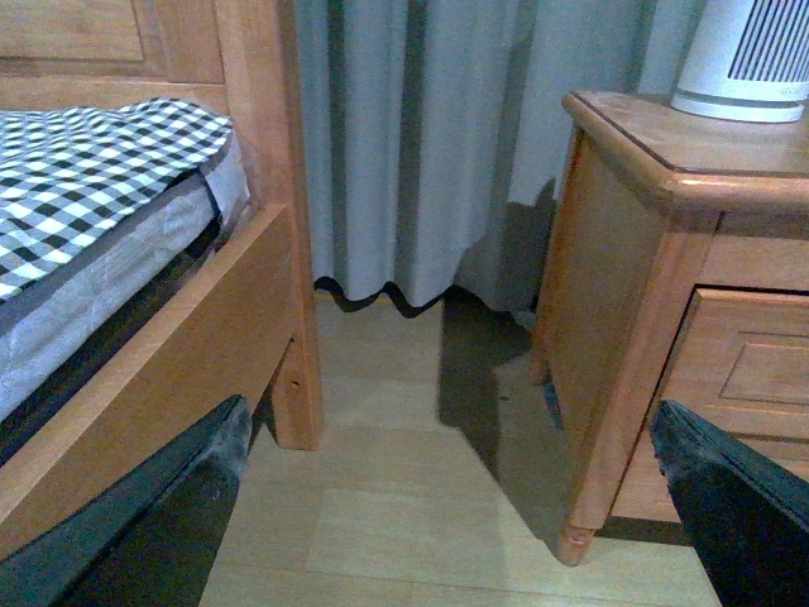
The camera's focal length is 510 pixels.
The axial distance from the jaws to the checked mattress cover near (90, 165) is 26.7 centimeters.
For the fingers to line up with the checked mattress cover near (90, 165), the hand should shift 22.2 centimeters left.
